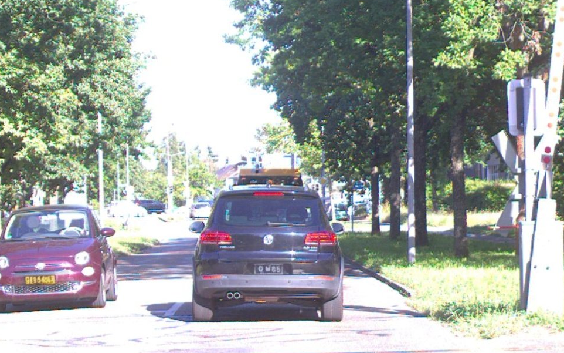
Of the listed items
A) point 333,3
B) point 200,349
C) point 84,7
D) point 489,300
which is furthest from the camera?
point 333,3

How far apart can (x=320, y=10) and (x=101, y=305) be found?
17.6 m

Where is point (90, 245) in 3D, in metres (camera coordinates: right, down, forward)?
(-2.73, 0.98, 28.77)

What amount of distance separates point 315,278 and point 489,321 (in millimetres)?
2094

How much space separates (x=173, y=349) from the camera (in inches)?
788

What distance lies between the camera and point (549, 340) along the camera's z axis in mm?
20385

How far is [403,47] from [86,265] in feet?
65.3

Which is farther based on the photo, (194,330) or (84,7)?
(84,7)

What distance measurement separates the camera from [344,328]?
2272 centimetres

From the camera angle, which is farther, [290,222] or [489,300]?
[489,300]

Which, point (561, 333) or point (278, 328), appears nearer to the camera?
point (561, 333)

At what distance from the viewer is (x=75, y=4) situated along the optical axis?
3554 centimetres

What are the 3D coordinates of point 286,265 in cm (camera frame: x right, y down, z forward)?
(6, 103, 2349)

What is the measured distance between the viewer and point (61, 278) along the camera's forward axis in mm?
28637

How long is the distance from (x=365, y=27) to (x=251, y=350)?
87.2ft

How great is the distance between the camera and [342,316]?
78.0 ft

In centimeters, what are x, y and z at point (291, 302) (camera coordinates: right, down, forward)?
(11, 148, 2389)

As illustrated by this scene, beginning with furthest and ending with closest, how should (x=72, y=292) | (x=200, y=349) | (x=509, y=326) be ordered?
(x=72, y=292) → (x=509, y=326) → (x=200, y=349)

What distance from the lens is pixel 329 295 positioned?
77.0 ft

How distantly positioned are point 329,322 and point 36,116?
35.5 meters

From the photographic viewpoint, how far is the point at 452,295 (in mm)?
29036

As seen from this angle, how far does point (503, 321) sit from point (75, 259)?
8.35 meters

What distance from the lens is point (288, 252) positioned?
76.6 feet
